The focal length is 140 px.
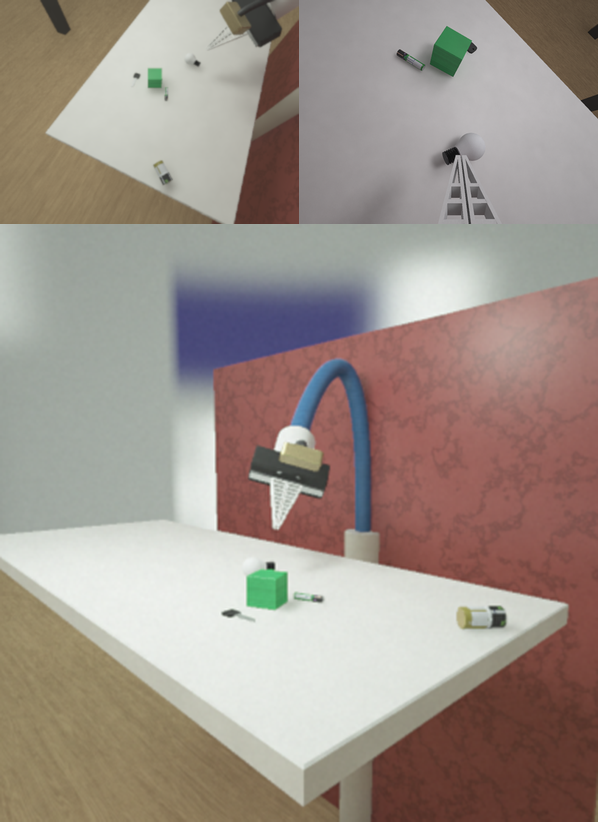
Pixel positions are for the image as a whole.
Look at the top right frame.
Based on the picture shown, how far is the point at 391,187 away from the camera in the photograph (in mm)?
156

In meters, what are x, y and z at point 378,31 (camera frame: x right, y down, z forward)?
(-0.109, -0.126, 0.217)

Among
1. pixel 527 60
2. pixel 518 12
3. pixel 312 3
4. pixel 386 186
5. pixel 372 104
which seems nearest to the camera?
pixel 386 186

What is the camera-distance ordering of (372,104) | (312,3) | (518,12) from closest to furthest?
(372,104), (312,3), (518,12)

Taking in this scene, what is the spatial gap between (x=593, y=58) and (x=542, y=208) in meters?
2.633

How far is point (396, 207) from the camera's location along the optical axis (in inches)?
5.95

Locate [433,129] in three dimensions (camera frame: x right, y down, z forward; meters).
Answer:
(-0.021, 0.025, 0.189)

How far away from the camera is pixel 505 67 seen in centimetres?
26.5

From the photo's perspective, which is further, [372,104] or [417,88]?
[417,88]

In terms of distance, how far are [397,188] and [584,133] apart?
339 millimetres

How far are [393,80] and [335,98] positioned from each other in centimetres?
7.2

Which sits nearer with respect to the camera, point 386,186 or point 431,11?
point 386,186

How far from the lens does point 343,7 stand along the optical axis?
214 millimetres

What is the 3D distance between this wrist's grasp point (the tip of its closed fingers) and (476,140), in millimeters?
65

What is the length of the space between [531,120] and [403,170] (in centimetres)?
21.7

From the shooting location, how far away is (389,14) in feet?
0.764

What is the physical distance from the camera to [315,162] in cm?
14.5

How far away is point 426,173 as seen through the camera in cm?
17.0

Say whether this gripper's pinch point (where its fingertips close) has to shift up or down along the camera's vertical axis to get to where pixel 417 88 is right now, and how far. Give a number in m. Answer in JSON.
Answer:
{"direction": "up", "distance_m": 0.071}

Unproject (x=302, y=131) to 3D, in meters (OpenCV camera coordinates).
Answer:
(-0.160, 0.022, 0.151)

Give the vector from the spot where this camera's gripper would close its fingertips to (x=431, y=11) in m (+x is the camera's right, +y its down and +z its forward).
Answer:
(-0.042, -0.226, 0.157)

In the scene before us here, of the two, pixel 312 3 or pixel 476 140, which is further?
pixel 312 3

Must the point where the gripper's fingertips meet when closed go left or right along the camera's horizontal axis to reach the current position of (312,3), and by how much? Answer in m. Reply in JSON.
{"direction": "left", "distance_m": 0.209}

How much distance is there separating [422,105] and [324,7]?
0.208 metres

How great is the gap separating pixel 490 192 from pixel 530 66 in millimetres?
253

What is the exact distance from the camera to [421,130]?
0.606 ft

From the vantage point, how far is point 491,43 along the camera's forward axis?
277 millimetres
